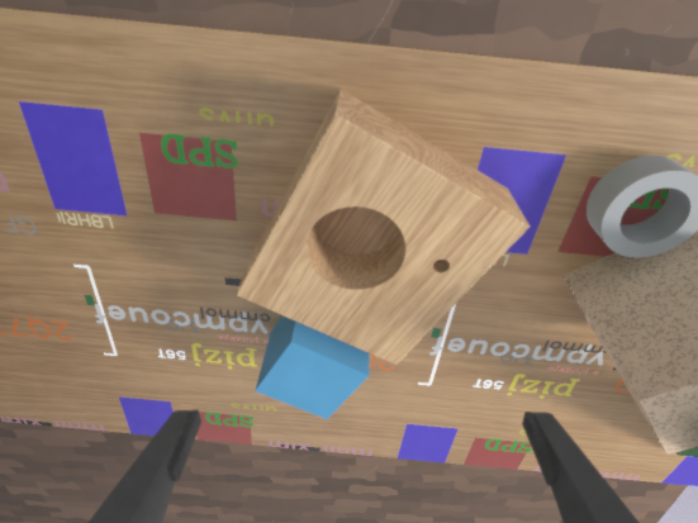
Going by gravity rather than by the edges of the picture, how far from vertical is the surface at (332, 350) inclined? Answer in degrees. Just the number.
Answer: 0
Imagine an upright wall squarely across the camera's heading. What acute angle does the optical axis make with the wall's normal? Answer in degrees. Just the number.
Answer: 54
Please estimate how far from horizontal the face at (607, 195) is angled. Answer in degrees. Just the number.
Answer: 89
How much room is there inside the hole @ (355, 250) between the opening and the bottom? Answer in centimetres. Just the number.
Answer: 3.2
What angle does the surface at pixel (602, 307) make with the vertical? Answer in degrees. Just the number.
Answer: 0
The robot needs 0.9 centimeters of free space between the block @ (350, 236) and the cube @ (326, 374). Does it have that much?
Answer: no
